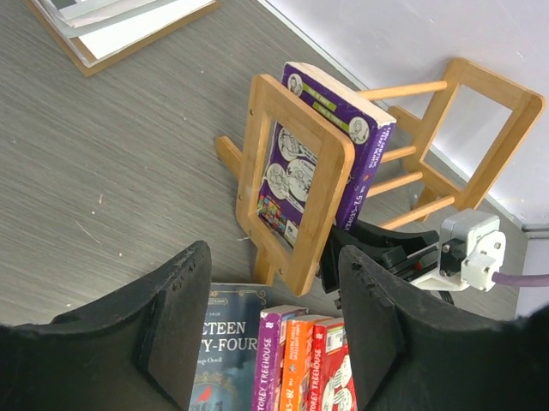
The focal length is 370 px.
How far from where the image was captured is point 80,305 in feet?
1.319

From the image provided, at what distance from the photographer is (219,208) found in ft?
1.618

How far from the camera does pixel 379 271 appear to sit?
0.359 feet

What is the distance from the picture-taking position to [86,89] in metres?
0.427

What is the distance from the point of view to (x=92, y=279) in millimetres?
410

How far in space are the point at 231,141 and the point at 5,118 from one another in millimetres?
242

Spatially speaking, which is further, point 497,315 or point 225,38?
point 497,315

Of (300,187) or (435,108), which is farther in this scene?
(435,108)

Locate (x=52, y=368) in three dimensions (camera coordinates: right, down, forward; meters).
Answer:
(-0.031, 0.023, 0.051)

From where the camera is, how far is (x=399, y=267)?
29.6 cm

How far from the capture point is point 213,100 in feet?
1.654

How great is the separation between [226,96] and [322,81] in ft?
0.695

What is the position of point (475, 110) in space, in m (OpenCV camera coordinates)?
(0.342, -0.163, 0.622)

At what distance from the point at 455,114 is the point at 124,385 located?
70.7cm

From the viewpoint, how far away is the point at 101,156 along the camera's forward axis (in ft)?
1.403

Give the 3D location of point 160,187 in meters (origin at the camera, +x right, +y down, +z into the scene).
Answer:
(-0.140, -0.022, 0.458)

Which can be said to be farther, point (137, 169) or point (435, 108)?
point (435, 108)

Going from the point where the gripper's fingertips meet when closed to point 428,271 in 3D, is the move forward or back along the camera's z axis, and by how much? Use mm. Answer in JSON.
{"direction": "forward", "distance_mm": 136}

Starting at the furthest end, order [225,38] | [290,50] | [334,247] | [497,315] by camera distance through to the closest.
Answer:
[497,315] → [290,50] → [225,38] → [334,247]

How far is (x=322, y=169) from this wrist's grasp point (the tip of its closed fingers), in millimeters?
182

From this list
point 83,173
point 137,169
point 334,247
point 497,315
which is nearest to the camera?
point 334,247

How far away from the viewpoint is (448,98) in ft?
1.839

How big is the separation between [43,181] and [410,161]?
1.809ft

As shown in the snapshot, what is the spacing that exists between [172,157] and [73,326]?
421mm

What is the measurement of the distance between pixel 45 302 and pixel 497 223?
0.428 metres

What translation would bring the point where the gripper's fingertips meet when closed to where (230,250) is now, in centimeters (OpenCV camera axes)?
(-5.8, 4.1, 34.5)

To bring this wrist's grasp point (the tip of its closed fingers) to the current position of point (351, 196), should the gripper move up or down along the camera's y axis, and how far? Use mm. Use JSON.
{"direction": "up", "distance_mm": 27}
